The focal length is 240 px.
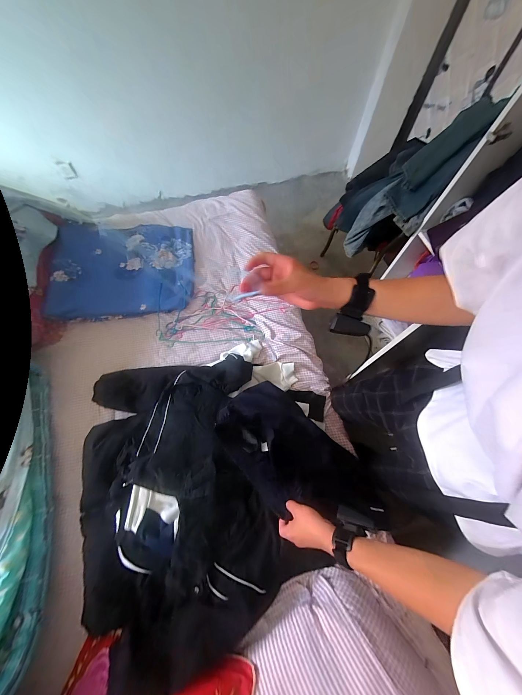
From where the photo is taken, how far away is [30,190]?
65.15 inches

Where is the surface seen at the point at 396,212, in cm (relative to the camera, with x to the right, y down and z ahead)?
(58.2, -58.2, 102.1)

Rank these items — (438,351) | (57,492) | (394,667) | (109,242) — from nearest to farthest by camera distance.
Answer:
(438,351)
(394,667)
(57,492)
(109,242)

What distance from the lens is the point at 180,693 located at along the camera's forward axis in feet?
1.781

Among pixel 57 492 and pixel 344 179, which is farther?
pixel 344 179

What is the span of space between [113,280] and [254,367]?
785 millimetres

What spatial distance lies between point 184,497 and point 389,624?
62.6 cm

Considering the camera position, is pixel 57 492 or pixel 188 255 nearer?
pixel 57 492

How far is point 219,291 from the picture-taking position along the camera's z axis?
3.702 feet

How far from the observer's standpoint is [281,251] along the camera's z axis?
1.736 m

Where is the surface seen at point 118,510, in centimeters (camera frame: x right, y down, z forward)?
(-44.1, 50.4, 73.2)

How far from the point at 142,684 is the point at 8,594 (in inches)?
15.69

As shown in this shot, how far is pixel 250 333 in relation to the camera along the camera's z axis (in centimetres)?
105.4

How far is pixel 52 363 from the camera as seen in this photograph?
95.8 centimetres

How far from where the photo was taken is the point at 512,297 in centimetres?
24.3

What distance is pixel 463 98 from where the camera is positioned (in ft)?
5.469

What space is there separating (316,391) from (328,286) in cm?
62.8

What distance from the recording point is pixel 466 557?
49.8 cm

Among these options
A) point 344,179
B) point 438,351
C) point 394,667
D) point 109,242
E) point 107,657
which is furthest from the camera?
point 344,179

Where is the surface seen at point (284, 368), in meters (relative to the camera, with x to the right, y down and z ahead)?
(0.096, 0.084, 0.963)

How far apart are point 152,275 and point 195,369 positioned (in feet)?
1.752

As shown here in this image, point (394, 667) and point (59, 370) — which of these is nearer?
point (394, 667)

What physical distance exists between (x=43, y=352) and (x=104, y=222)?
71.2 cm
